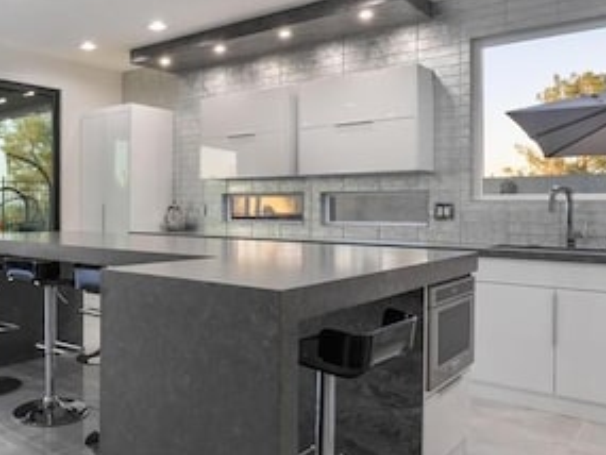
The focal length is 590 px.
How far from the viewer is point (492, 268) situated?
3.92 m

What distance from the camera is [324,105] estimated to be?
4.83 metres

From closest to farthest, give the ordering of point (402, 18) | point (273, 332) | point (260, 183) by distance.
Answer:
point (273, 332)
point (402, 18)
point (260, 183)

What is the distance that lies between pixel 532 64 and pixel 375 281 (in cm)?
320

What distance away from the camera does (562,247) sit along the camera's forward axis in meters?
4.27

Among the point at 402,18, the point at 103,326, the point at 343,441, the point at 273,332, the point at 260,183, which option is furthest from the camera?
the point at 260,183

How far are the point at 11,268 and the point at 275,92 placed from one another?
2.77 meters

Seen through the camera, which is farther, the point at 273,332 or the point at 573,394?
the point at 573,394

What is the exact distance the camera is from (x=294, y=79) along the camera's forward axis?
529 cm

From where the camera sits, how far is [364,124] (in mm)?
4673

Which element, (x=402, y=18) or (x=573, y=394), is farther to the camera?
(x=402, y=18)

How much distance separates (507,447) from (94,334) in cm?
306

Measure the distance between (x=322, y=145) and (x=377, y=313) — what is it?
247cm

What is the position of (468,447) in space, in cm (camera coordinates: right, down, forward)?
(75, 107, 317)

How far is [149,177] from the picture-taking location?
18.6 ft

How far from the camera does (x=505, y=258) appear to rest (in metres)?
3.89

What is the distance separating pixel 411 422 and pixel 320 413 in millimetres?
740

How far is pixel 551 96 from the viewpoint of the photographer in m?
4.52

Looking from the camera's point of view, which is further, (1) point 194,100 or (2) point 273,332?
(1) point 194,100

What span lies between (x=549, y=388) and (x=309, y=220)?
2.18 meters

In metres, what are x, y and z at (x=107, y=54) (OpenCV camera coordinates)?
(-1.94, -1.73, 5.64)

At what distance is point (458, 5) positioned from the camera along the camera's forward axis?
463cm

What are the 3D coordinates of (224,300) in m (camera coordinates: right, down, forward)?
(-0.21, 0.19, 1.56)
